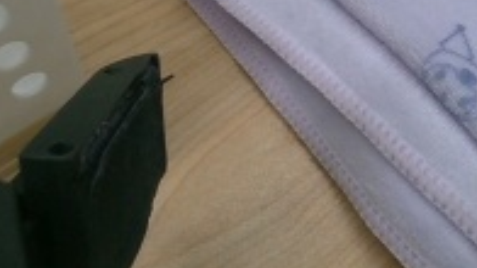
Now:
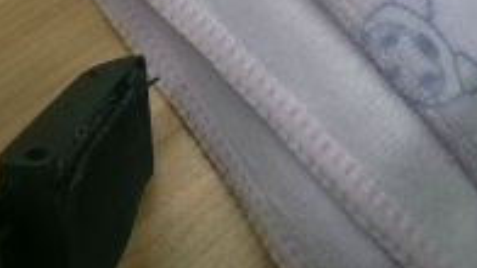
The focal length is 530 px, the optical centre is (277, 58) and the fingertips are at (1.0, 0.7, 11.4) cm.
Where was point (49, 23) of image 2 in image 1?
[198, 68]
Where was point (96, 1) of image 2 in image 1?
[230, 52]
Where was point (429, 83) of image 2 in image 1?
[464, 104]
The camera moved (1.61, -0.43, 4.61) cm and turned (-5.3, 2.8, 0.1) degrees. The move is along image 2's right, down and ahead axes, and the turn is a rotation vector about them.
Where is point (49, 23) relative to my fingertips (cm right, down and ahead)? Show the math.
In image 1: (198, 68)
Lens distortion: small
Without the rotation = (198, 68) rotated by (5.3, -2.8, -0.1) degrees = (171, 19)
Shift in x = 171 − 49 = 122 px
Pixels from centre = 171 − 277 = -106 px
Depth = (focal length × move right − pixels from centre × move ahead) / shift = (530 × 1.61 − (-106) × 4.61) / 122 = (853.3 − (-488.66)) / 122 = 1341.96 / 122 = 11.0 cm
Right of the camera = (x − centre x) × depth / focal length = (49 − 277) × 11.0 / 530 = -4.7 cm
Down from the camera = (y − centre y) × depth / focal length = (23 − 58) × 11.0 / 530 = -0.7 cm
From the fingertips = (right, down, depth) − fingertips = (-4.7, -0.7, 11.0) − (1.0, 0.7, 11.4) = (-5.7, -1.4, -0.4) cm
Would the fingertips close on that exact spot? no
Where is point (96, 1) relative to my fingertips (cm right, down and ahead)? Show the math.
In image 1: (230, 52)
Lens distortion: small
Without the rotation = (230, 52) rotated by (5.3, -2.8, -0.1) degrees = (203, 3)
Shift in x = 203 − 96 = 107 px
Pixels from centre = 203 − 277 = -74 px
Depth = (focal length × move right − pixels from centre × move ahead) / shift = (530 × 1.61 − (-74) × 4.61) / 107 = (853.3 − (-341.14)) / 107 = 1194.44 / 107 = 11.2 cm
Right of the camera = (x − centre x) × depth / focal length = (96 − 277) × 11.2 / 530 = -3.8 cm
Down from the camera = (y − centre y) × depth / focal length = (1 − 58) × 11.2 / 530 = -1.2 cm
From the fingertips = (right, down, depth) − fingertips = (-3.8, -1.2, 11.2) − (1.0, 0.7, 11.4) = (-4.8, -1.9, -0.2) cm
Would the fingertips close on that exact spot? no
